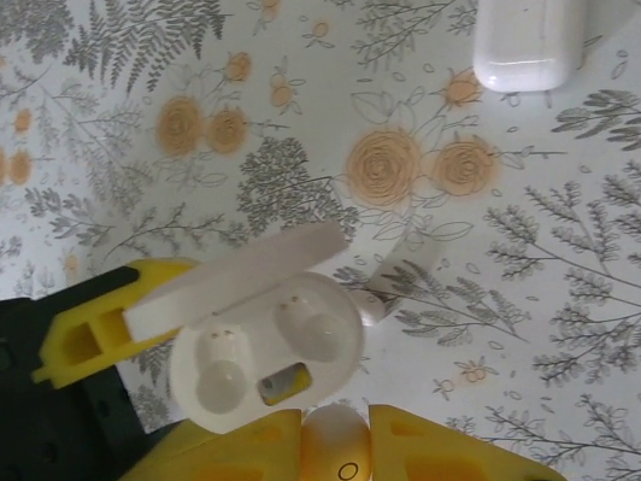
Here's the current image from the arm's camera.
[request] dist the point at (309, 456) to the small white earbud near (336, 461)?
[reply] 5 mm
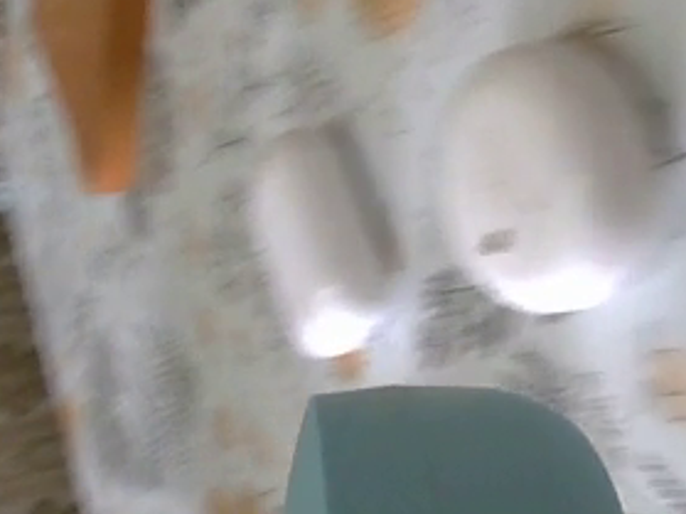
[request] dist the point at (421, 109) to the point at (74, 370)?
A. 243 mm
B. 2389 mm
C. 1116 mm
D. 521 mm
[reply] D
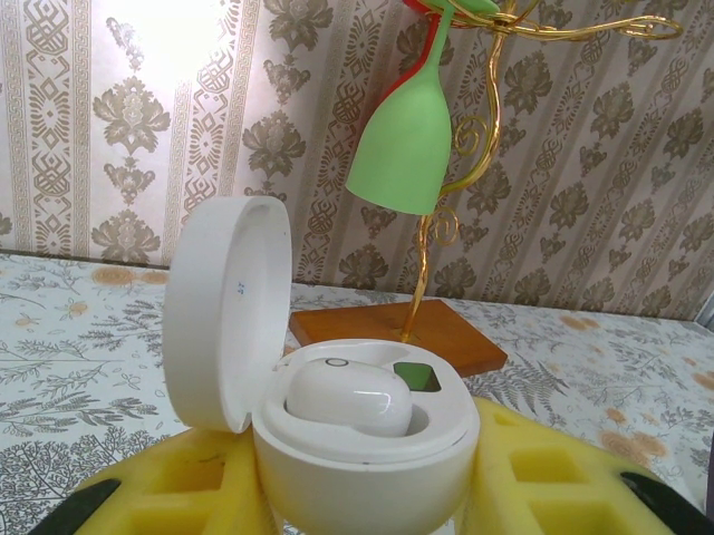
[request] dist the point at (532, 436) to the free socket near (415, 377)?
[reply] 24 mm
